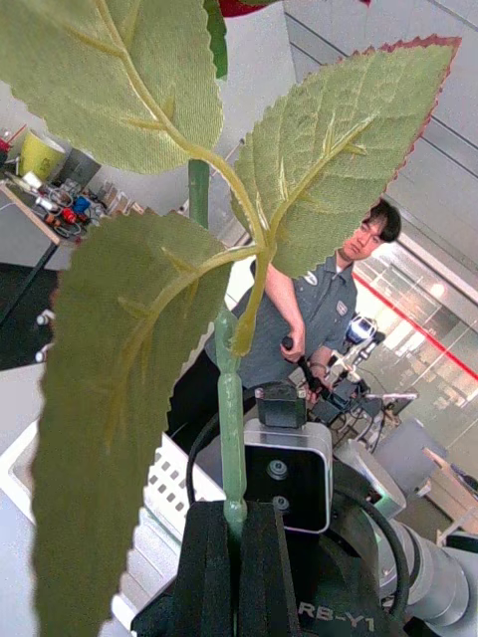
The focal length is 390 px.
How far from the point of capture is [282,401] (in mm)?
171

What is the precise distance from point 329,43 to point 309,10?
0.911ft

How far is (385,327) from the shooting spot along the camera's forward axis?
17.675 ft

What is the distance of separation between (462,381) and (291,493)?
566.3cm

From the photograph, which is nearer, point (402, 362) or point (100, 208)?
point (100, 208)

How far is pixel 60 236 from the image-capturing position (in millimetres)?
1877

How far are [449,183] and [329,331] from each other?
267.0cm

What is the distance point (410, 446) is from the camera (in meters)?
3.323

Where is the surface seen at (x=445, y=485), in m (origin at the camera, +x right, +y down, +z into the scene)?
(2.509, 2.007, 4.654)

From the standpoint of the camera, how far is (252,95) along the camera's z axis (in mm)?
3522

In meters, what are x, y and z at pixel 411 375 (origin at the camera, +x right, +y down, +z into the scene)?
(2.348, 0.767, 5.230)

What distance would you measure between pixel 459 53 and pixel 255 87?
176.1cm

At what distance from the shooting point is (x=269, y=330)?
1.606 meters

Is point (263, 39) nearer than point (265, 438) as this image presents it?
No

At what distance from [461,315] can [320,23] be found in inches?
151.01

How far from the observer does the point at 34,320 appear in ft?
8.431

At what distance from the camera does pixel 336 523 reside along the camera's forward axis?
0.220m

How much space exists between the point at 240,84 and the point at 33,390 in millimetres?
3328

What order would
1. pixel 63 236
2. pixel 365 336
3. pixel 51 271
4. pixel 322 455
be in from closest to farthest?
pixel 322 455, pixel 63 236, pixel 51 271, pixel 365 336

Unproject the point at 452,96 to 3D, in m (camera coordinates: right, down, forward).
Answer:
(1.426, -1.478, 2.554)

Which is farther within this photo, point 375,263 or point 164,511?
point 375,263

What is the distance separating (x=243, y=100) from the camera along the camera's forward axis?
3.478m

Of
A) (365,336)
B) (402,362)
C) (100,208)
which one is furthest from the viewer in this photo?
(402,362)
